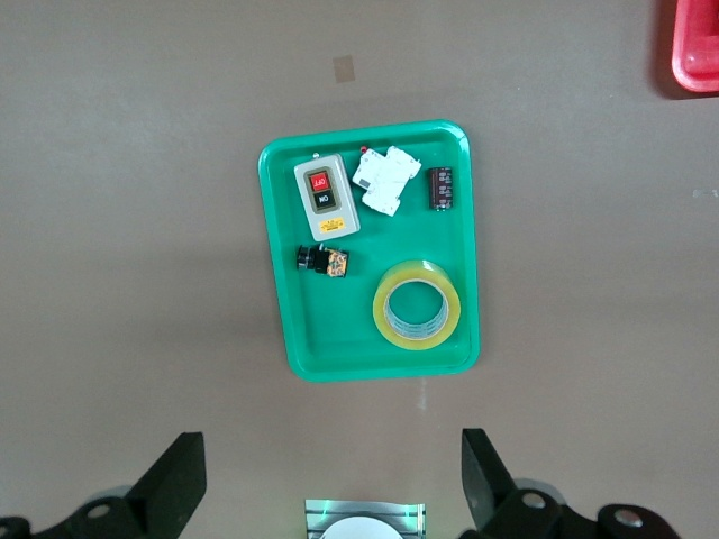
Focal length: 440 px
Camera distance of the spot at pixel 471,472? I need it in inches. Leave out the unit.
5.3

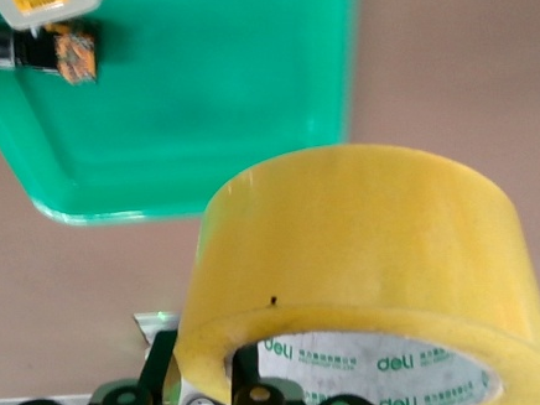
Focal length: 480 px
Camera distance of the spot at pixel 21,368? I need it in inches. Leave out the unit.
28.3

